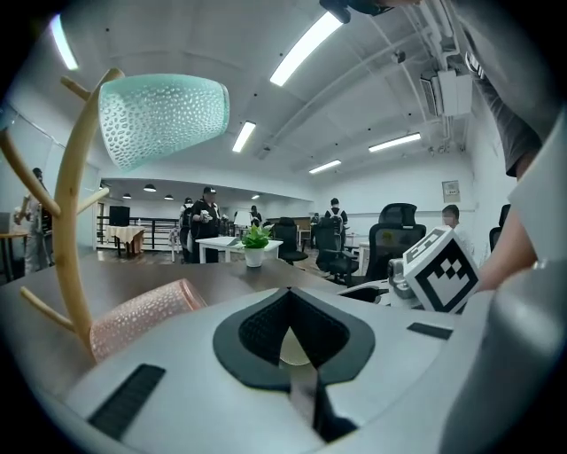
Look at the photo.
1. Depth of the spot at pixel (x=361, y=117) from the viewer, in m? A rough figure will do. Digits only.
2.4
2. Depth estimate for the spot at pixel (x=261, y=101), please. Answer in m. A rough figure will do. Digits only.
2.3
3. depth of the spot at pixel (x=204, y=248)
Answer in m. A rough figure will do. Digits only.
1.4
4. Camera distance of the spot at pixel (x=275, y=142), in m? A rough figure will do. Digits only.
3.6
